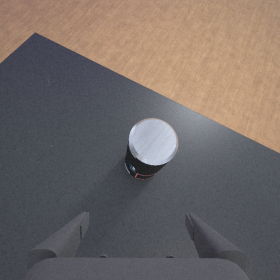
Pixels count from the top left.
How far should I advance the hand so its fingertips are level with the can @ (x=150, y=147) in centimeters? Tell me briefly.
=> 8.0cm.
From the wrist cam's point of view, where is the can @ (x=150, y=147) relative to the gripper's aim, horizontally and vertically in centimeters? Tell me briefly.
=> 1.6cm right and 4.7cm up.
